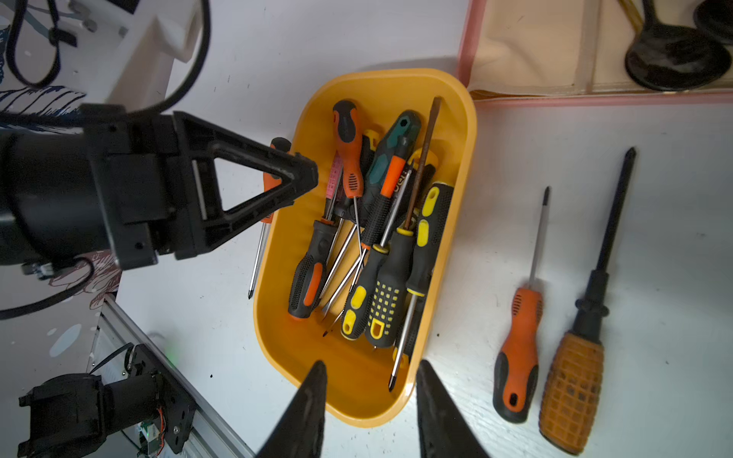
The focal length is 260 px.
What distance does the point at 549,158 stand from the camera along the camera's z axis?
0.197m

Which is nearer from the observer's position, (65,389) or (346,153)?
(346,153)

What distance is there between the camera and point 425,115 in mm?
223

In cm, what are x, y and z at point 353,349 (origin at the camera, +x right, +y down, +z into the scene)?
(-1.2, 10.8, 24.2)

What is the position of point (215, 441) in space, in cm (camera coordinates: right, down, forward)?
(-20.1, 26.4, 33.9)

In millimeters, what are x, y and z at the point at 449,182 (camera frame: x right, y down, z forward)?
(72, -36, 225)

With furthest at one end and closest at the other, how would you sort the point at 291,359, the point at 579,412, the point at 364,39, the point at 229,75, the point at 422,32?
the point at 229,75 > the point at 364,39 > the point at 422,32 > the point at 291,359 > the point at 579,412

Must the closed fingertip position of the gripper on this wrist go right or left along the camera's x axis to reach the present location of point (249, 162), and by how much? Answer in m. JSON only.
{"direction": "left", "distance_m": 0.068}

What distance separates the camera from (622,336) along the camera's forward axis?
16.6cm

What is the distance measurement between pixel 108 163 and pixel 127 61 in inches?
2.35

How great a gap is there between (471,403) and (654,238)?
0.539 ft

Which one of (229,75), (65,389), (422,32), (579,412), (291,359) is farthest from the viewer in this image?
(229,75)

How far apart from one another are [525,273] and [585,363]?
61 millimetres

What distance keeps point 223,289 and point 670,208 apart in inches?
18.08

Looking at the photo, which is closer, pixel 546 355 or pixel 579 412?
pixel 579 412

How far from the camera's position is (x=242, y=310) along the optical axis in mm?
345

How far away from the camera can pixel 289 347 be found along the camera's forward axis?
0.768 feet

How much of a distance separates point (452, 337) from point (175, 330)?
438 mm

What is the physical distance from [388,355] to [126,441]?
47.2 centimetres

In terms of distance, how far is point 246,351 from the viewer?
0.332 m

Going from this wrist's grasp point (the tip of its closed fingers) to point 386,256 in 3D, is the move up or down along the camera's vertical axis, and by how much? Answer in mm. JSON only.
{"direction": "up", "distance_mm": 28}

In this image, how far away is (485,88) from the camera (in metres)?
0.207

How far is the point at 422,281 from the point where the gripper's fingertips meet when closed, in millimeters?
108

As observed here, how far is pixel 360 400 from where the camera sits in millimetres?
195

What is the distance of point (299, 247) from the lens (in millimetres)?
267

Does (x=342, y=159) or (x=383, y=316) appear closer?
(x=383, y=316)

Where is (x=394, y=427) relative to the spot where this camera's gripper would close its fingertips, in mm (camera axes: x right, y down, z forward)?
(24, 117, 134)
